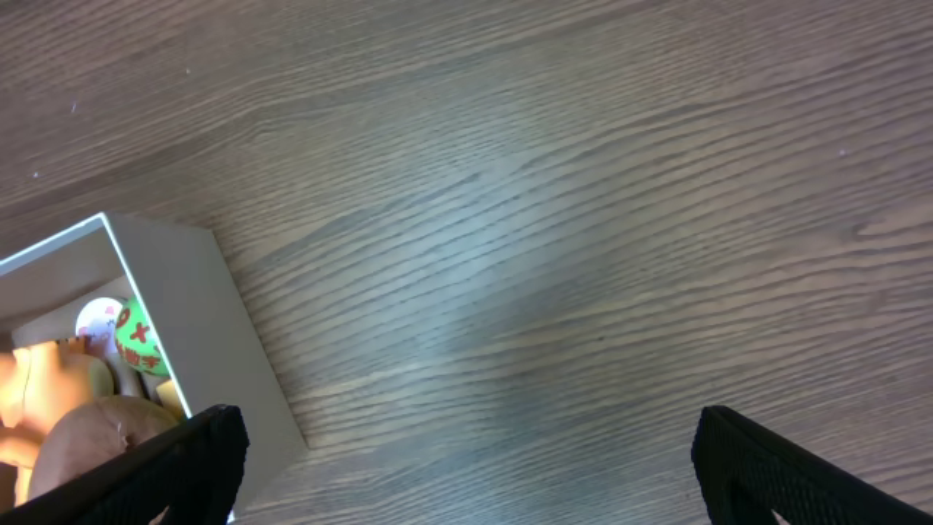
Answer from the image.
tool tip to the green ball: 11.4 inches
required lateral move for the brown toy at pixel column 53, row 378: Left
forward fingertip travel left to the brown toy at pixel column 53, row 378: 6.7 inches
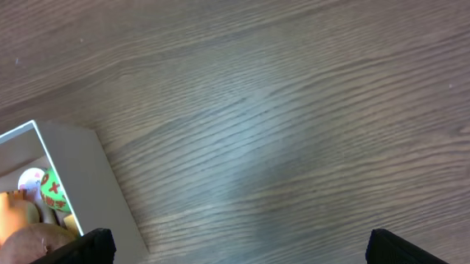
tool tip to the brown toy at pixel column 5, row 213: 13.3 inches
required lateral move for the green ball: Left
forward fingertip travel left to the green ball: 6.9 inches
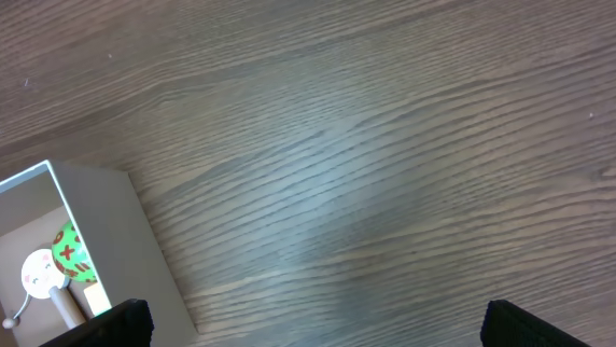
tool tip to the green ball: 11.4 inches
